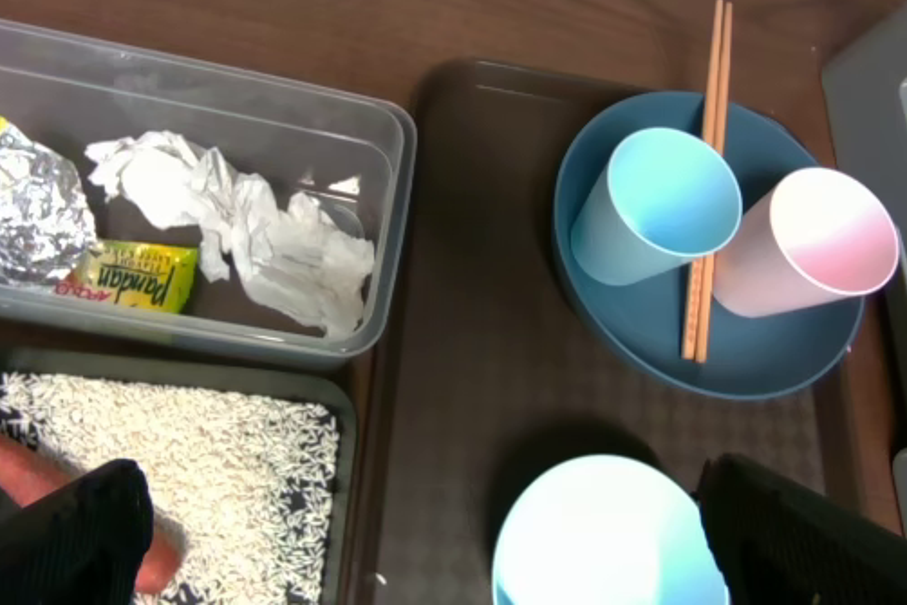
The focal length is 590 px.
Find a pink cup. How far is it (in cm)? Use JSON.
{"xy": [781, 269], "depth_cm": 31.8}
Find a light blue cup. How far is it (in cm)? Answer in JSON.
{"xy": [660, 215], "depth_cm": 36.4}
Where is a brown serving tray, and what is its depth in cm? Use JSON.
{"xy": [508, 396], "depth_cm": 35.2}
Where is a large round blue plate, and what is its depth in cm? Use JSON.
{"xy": [776, 351], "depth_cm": 36.4}
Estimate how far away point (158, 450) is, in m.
0.313
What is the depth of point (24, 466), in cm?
29.0
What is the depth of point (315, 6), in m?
0.430
